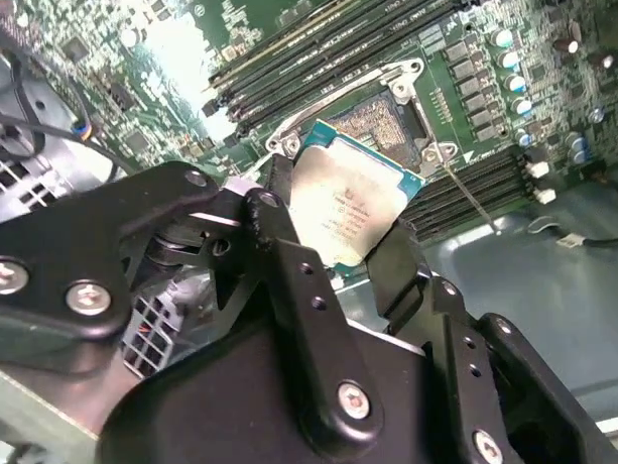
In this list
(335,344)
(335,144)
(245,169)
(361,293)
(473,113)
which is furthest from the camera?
(361,293)

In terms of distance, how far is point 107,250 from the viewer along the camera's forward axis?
0.07 meters

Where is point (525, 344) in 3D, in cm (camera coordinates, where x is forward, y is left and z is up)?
(10.8, -5.9, -3.1)

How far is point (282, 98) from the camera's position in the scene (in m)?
0.23

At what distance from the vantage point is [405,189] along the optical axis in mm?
141

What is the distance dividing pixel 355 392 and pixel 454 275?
21.5 cm

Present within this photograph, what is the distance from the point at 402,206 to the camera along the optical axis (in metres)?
0.14

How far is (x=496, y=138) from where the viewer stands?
0.24m

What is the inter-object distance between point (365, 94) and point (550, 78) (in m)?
0.10

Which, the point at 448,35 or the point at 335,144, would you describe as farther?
the point at 448,35

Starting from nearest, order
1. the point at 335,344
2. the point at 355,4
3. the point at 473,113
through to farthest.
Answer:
the point at 335,344, the point at 355,4, the point at 473,113

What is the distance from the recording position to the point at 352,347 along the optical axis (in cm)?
7.2

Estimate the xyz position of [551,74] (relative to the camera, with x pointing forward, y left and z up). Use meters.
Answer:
(0.221, -0.137, 0.089)

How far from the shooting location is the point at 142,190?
90mm

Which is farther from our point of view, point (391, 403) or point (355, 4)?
point (355, 4)

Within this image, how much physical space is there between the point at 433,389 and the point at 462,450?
1.9 centimetres

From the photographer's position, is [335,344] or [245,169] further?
[245,169]

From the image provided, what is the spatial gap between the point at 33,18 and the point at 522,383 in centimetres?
28.1

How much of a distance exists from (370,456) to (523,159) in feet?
0.73

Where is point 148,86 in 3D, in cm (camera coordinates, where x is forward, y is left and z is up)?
(23.3, 9.4, 8.6)

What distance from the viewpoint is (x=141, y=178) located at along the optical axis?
93 millimetres

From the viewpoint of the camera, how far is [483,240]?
0.27m
